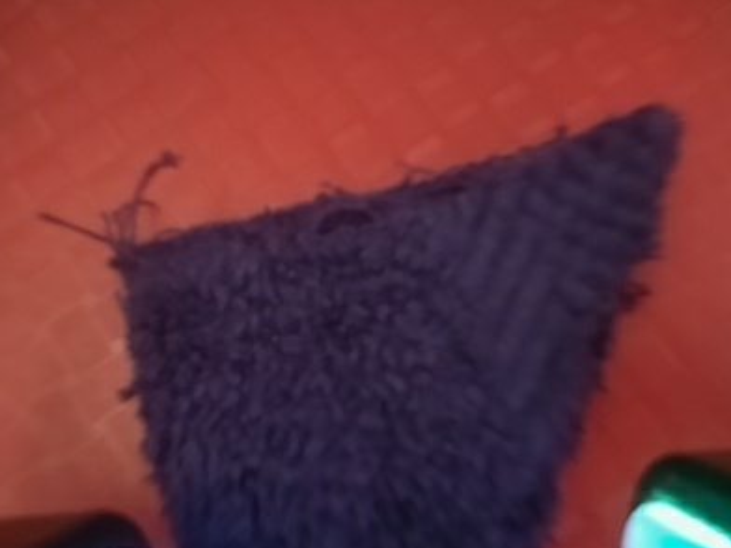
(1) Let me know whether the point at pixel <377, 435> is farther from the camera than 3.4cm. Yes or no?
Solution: Yes
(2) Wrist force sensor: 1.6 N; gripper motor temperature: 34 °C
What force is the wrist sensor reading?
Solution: The wrist force sensor reads 1.6 N.
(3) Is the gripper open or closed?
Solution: The gripper looks open, with its fingertips far apart.
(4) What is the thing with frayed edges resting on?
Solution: A reddish-orange textured surface
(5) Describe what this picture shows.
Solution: A blurry close-up shows a dark bluish-purple piece of fuzzy fabric with frayed edges on a reddish-orange surface, with a shiny green object and a dark shape at the bottom corners.
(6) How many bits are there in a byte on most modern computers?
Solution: Eight bits
